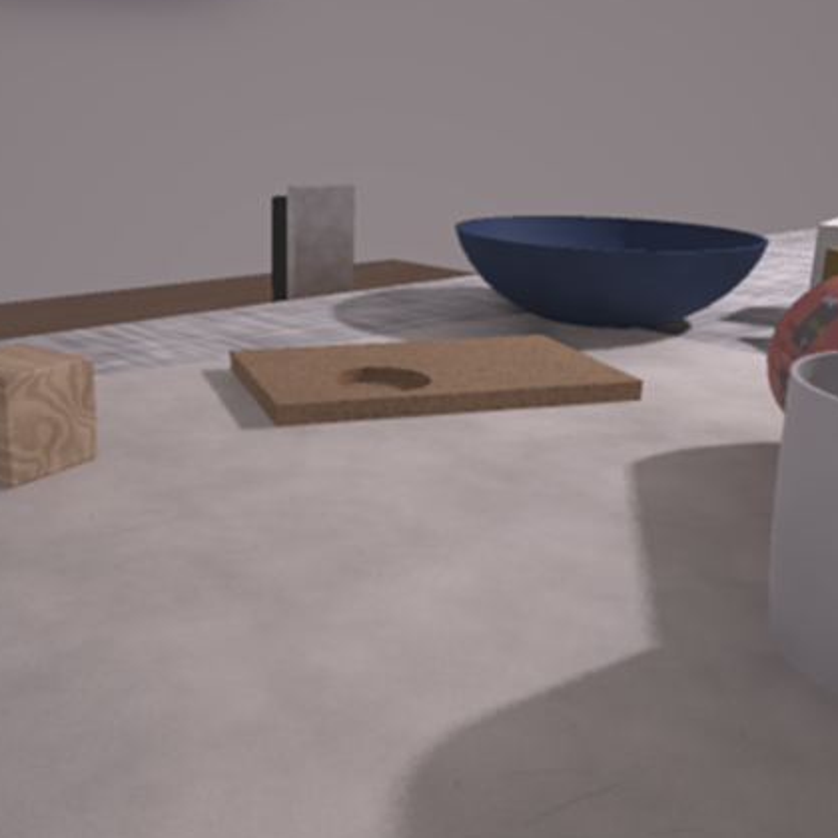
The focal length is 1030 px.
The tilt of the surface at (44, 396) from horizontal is 90°.
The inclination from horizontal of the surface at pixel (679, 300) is 46°.
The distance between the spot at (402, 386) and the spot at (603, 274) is 15.3 centimeters.
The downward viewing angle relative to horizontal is 17°.
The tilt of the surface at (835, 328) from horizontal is 49°.
